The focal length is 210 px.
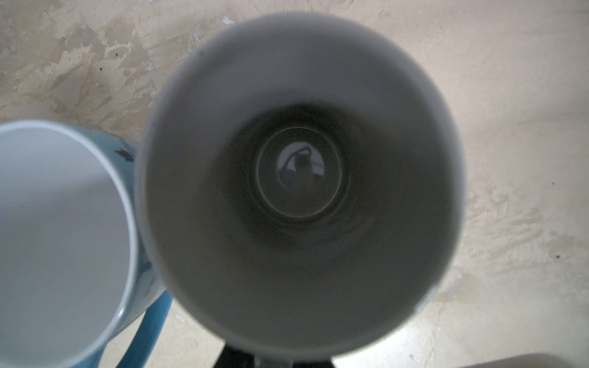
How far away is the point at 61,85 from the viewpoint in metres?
0.185

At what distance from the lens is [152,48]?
17.8 cm

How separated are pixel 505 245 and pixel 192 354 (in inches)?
10.16

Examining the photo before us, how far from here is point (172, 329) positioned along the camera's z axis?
0.175 m

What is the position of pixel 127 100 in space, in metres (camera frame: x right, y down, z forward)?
(-0.135, -0.063, 0.180)

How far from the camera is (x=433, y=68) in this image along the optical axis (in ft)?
0.518

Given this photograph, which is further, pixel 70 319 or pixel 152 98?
pixel 152 98

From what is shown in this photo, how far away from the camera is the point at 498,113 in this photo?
0.505 feet

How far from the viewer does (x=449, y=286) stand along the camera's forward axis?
156 millimetres

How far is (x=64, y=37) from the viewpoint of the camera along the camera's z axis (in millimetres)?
186

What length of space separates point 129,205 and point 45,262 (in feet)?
0.235

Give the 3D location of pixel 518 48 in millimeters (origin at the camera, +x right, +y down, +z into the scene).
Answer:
(175, -89, 153)

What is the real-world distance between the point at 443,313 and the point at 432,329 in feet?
0.047

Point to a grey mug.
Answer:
(299,178)

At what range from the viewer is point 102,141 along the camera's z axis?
0.073m

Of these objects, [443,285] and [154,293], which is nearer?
[154,293]

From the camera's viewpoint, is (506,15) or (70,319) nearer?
(70,319)

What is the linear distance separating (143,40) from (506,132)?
0.298 metres
